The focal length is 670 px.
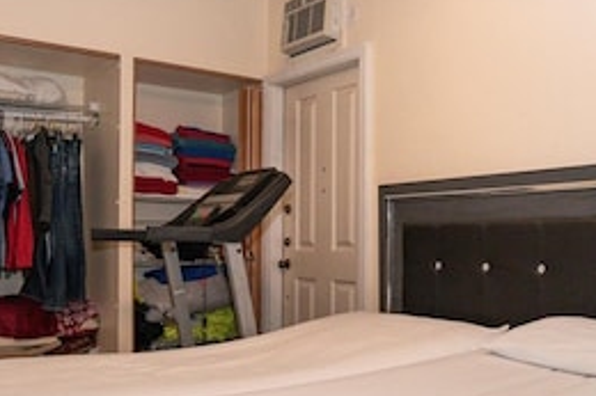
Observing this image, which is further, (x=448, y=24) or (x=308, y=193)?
(x=308, y=193)

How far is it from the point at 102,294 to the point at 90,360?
1943 mm

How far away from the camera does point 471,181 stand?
2831 mm

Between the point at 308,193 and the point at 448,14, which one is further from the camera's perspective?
the point at 308,193

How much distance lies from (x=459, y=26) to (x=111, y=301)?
8.00 feet

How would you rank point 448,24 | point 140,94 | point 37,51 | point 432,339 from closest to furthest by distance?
point 432,339 → point 448,24 → point 37,51 → point 140,94

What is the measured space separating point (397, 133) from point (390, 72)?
1.07 feet

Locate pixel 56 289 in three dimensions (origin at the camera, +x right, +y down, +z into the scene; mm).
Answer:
(-1294, 515, 3889)

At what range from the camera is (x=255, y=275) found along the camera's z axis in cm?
424

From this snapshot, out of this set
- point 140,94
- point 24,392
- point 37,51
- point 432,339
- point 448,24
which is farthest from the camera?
point 140,94

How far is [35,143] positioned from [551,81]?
2827 millimetres

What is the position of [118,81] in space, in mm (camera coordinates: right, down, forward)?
(-957, -636, 3917)

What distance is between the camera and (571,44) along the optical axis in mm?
2504

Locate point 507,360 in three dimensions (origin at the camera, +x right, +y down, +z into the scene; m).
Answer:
(0.68, 0.52, 2.03)

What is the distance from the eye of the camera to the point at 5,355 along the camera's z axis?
12.4ft

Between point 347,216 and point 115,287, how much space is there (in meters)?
1.36

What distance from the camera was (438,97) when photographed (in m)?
3.14

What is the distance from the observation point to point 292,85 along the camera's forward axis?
4.23 meters

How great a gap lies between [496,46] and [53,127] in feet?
8.97

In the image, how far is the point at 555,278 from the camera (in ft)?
7.73

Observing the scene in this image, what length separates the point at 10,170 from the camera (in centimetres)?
388

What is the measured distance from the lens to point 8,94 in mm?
4019

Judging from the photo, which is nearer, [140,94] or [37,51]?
[37,51]
